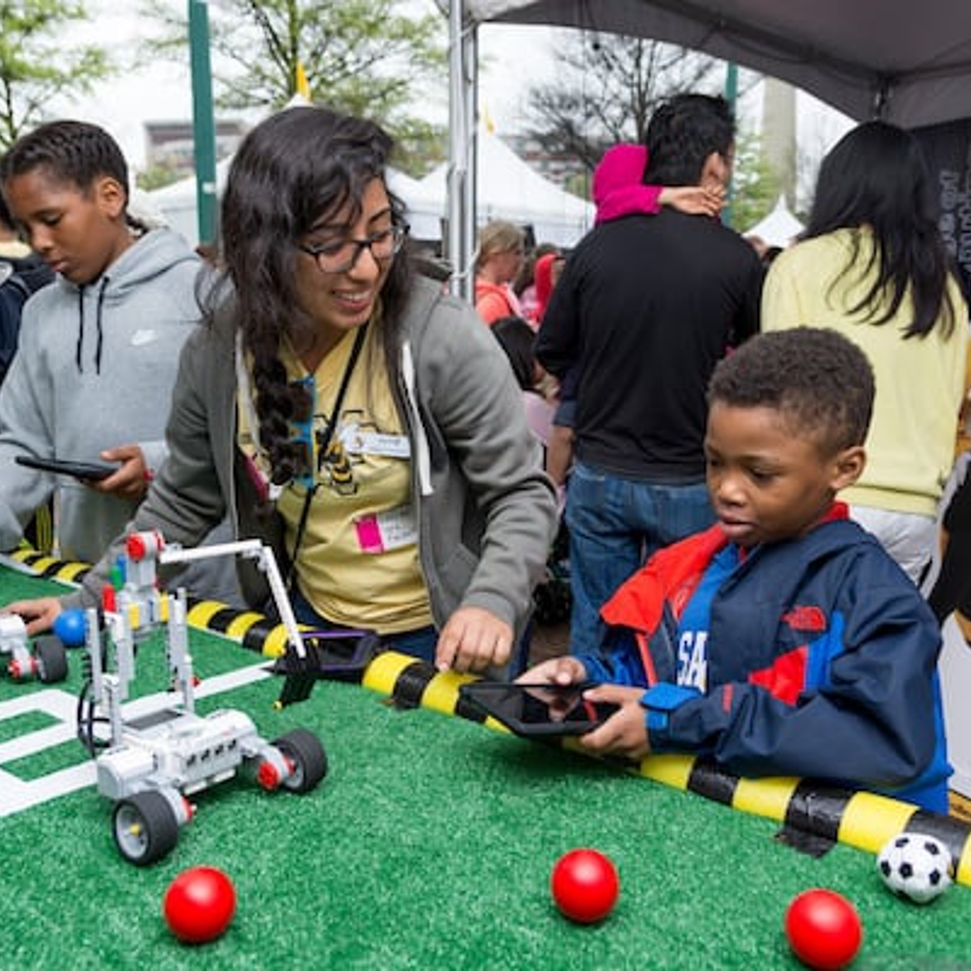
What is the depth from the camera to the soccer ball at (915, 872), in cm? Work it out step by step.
Opposite edges: (877, 868), (954, 868)
True span across the line of sight ~ 8.0 cm
Span in pixels = 954 - 877 = 77 px
Focal length ~ 1060 px
Depth = focal length * true span / span in pixels = 1060 * 8.0 / 77 = 110.1 cm
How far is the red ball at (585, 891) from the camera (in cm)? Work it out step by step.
Opposite edges: (584, 848), (584, 925)
True span across the line of sight ~ 7.6 cm
Span in pixels = 925 - 848 = 77 px
Depth = focal length * true span / span in pixels = 1060 * 7.6 / 77 = 104.6 cm
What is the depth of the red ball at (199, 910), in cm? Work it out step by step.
Opposite edges: (199, 865), (199, 944)
True span across the line of sight ~ 7.6 cm
Span in pixels = 944 - 865 = 79 px
Depth = focal length * true span / span in pixels = 1060 * 7.6 / 79 = 102.0 cm
